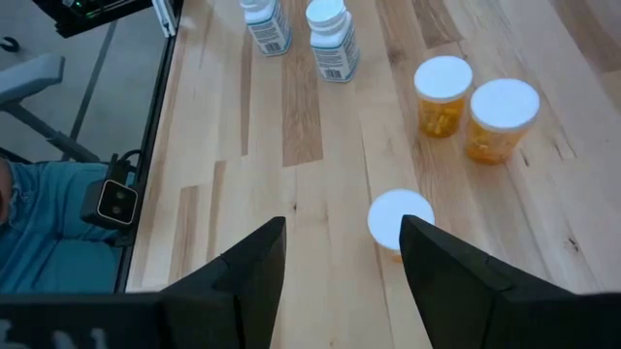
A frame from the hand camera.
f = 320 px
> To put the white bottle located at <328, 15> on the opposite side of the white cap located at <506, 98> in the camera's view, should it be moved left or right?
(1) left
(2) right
(2)
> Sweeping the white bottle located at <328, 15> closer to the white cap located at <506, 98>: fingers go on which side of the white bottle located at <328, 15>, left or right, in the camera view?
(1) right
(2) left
(2)
